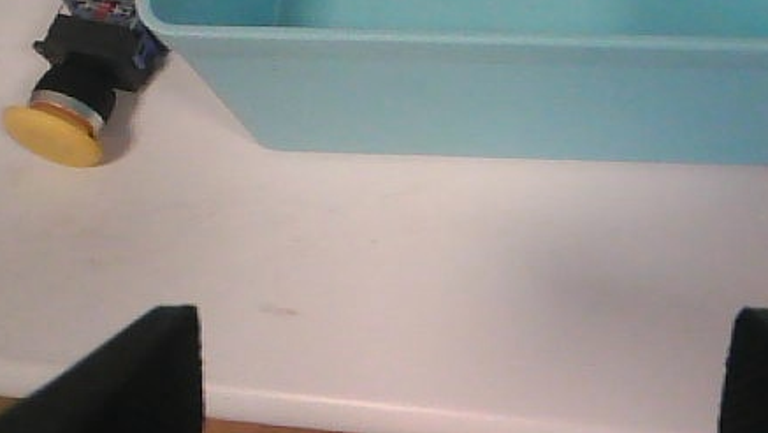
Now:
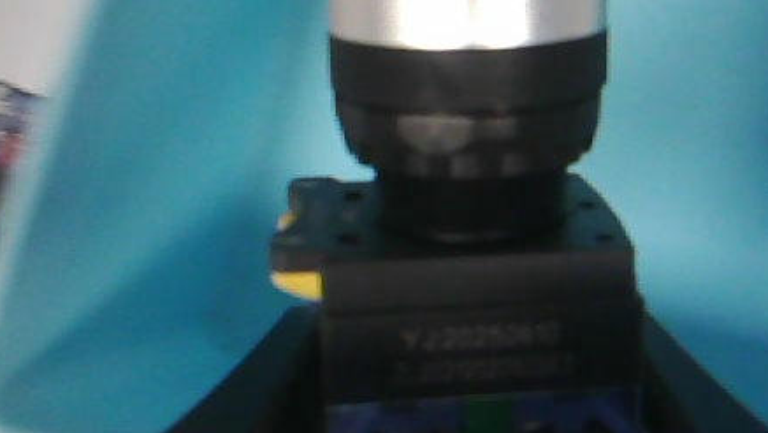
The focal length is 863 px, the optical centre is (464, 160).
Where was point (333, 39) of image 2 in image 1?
moved
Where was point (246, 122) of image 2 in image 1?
out of view
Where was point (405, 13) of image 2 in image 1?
out of view
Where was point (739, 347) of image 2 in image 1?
hidden
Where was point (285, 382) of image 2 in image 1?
on the gripper
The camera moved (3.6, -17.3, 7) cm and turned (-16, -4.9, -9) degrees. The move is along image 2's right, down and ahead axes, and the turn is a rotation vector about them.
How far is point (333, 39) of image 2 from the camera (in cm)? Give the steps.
Same point in image 1: it moved, so can't triangulate
Depth ≈ 9.3 cm
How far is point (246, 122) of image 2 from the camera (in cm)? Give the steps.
Same point in image 1: out of view, so can't triangulate
Depth ≈ 26.8 cm
